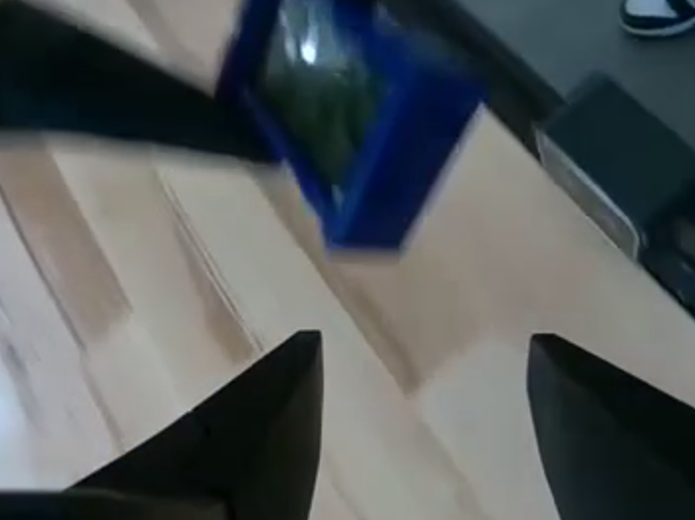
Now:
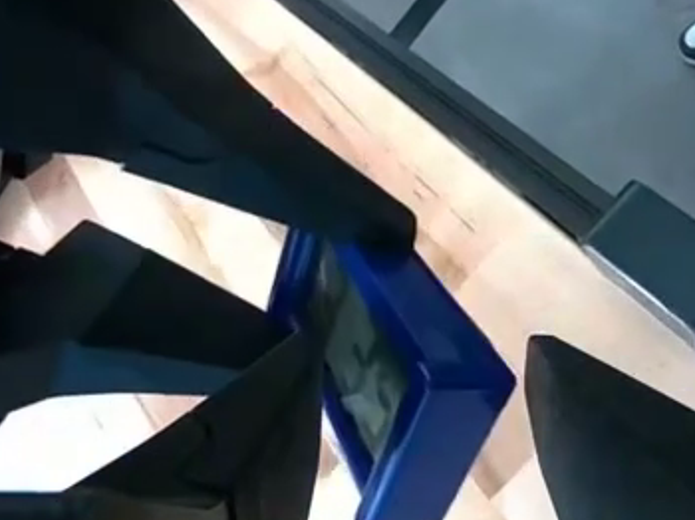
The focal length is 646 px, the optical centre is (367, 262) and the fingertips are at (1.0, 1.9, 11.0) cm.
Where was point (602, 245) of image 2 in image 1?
[558, 135]
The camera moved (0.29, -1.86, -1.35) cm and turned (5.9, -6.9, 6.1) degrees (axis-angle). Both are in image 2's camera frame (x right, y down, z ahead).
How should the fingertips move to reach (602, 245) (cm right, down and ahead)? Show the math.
Match in image 1: (558, 135)
Lens distortion: small
Without the rotation = (558, 135) rotated by (-5.9, 6.9, -6.1) degrees = (630, 175)
Parallax in y = 175 - 245 = -70 px
Pixels from centre = 175 - 262 = -87 px
Depth = (focal length · move down - pixels from centre · move ahead) / parallax = (646 · (-1.86) - (-87) · (-1.35)) / (-70) = (-1201.56 - 117.45) / (-70) = -1319.01 / (-70) = 18.8 cm
Right of the camera = (x - centre x) · depth / focal length = (602 - 367) · 18.8 / 646 = 6.8 cm
Down from the camera = (y - centre y) · depth / focal length = (245 - 262) · 18.8 / 646 = -0.5 cm
Offset = (right, down, depth) - fingertips = (6.8, -0.5, 18.8) - (1.0, 1.9, 11.0) = (5.8, -2.4, 7.8) cm
If I closed now, would that point be between the fingertips? no
